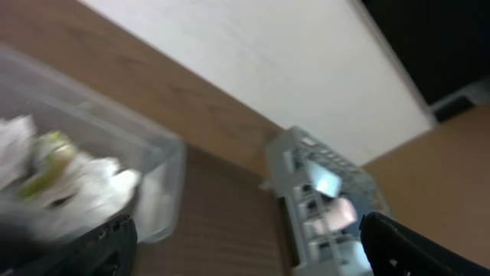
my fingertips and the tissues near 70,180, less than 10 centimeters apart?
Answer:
no
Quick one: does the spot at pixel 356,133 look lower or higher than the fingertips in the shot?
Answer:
higher
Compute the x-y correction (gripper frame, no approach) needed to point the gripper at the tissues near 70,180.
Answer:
18.0 centimeters to the left and 7.7 centimeters down
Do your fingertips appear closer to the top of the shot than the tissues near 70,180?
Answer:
no
